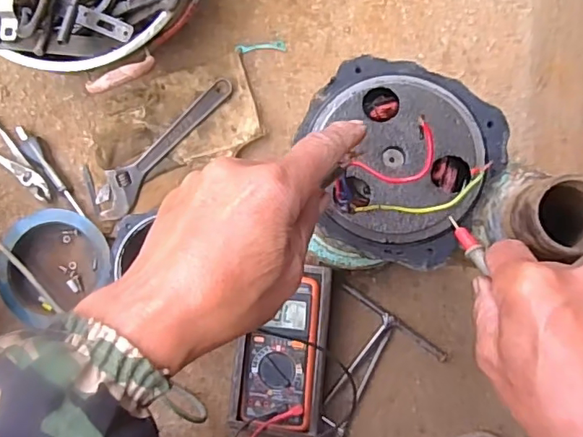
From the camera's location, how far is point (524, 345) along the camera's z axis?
0.277 metres

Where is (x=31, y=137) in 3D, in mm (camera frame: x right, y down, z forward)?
(-378, -118, 711)

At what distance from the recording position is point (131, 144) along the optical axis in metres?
0.702

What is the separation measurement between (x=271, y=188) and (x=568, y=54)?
673mm

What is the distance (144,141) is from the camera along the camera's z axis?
27.77 inches

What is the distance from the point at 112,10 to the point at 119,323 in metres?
0.539

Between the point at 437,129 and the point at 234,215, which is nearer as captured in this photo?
the point at 234,215

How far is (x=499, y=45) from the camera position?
0.744m

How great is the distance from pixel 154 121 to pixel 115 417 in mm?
563

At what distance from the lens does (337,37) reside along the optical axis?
2.440 feet

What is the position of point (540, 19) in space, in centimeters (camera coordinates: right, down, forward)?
(32.8, -26.7, 75.7)

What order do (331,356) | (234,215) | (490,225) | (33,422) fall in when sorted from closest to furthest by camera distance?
(33,422)
(234,215)
(490,225)
(331,356)

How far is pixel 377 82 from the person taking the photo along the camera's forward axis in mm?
407

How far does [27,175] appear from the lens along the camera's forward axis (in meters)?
0.702

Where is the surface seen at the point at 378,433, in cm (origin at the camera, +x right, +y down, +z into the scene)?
(10.5, 27.0, 68.8)

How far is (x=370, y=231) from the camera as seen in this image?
1.291ft

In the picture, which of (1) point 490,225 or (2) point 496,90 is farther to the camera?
(2) point 496,90

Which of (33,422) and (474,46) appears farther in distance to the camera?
(474,46)

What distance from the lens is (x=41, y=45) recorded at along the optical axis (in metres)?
0.602

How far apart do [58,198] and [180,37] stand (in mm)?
290

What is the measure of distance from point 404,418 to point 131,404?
54.9 centimetres

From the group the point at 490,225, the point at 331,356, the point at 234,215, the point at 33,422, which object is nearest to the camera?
the point at 33,422
